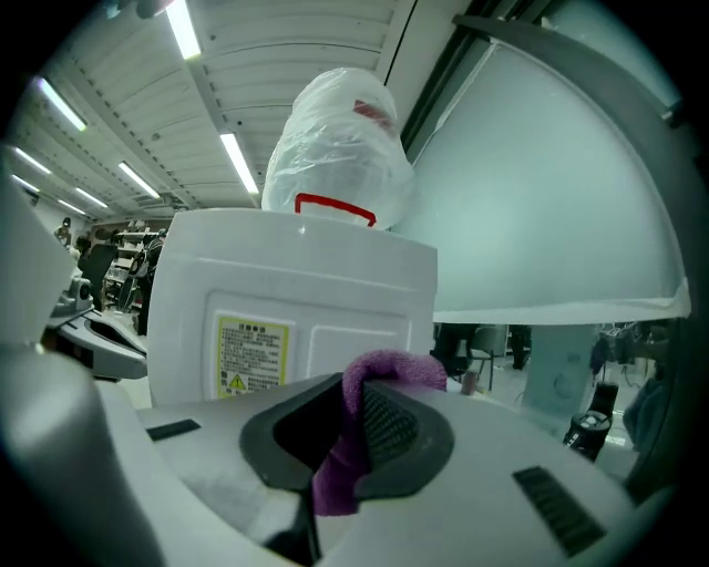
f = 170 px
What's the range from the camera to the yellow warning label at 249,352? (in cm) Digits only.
11.6
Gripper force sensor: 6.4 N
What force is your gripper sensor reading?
6.4 N
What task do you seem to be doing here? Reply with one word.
Wiping
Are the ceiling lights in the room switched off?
No, the ceiling lights are on.
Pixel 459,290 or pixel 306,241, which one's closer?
pixel 306,241
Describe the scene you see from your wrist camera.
My gripper is holding a purple cloth in front of a white appliance-like object with a yellow-bordered label, and something wrapped in clear plastic rises behind it. A large pale panel is on the right. The background is a big room with long ceiling lights, shelves, a chair and various equipment.
